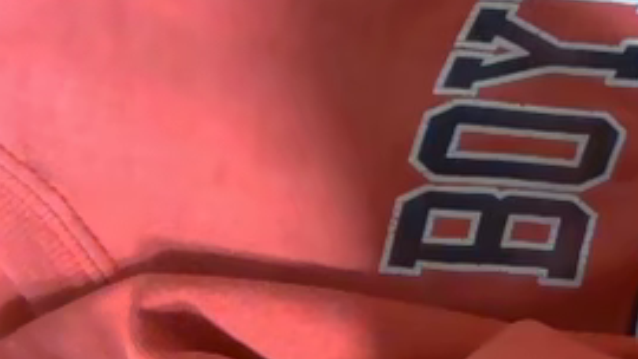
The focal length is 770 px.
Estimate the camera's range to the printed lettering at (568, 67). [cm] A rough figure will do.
approximately 16 centimeters
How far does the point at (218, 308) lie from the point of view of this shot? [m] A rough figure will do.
approximately 0.17 meters
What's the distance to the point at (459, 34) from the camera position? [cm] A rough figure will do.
approximately 17 centimeters
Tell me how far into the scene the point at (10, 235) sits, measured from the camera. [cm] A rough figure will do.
approximately 17 centimeters
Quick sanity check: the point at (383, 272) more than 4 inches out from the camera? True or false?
true
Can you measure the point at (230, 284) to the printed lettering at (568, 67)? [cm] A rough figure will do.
approximately 9 centimeters
